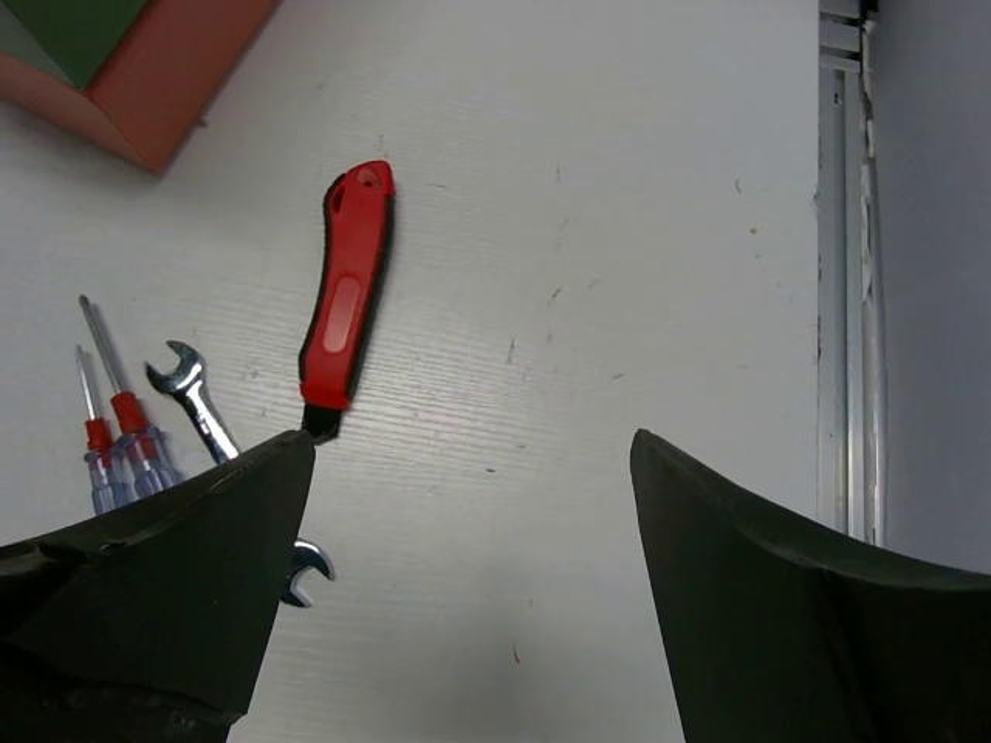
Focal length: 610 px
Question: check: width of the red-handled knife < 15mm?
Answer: No

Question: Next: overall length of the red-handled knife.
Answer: 158mm

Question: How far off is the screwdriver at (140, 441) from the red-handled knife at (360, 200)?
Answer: 173mm

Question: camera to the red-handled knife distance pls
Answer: 336mm

